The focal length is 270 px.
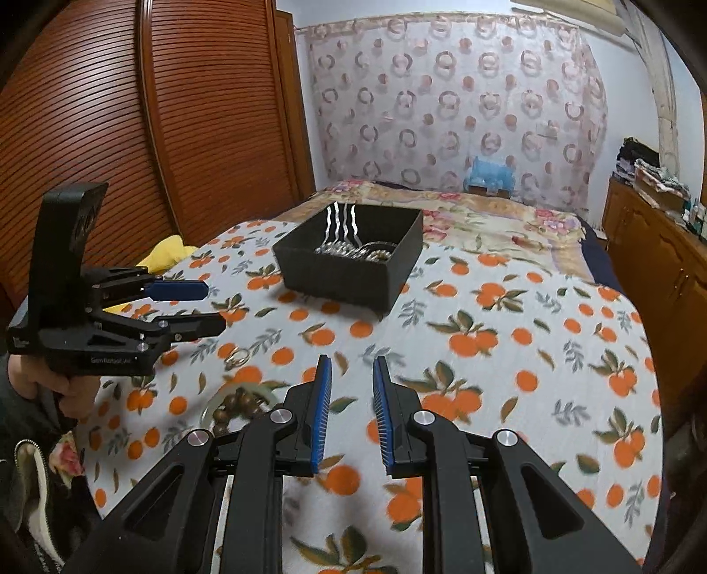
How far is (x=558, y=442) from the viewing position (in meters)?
0.131

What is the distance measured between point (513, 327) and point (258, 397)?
23.2 centimetres

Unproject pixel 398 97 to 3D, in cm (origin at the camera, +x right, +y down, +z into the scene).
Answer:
(35.0, -150.4, 161.8)

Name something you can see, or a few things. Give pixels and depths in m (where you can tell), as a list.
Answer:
- floral bed (486,212): 1.123 m
- beads (241,406): 0.194 m
- slatted wardrobe (132,133)
- ring (237,356)

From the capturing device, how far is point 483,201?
1192 mm

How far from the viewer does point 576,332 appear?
0.652 feet

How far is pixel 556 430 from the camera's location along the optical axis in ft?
0.451

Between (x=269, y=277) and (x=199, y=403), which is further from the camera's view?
(x=269, y=277)

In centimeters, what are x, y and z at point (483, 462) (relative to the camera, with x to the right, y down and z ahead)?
(3.9, 4.9, 6.3)

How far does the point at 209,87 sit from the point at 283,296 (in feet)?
3.436

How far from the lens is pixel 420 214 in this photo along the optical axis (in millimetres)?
297

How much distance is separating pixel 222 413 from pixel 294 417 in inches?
6.03

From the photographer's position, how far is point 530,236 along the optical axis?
924 mm

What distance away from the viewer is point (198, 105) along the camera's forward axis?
0.717m

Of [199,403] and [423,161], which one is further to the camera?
[423,161]

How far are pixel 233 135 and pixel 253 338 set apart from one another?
3.517 feet

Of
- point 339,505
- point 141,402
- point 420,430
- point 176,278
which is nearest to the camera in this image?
point 420,430

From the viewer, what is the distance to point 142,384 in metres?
0.213
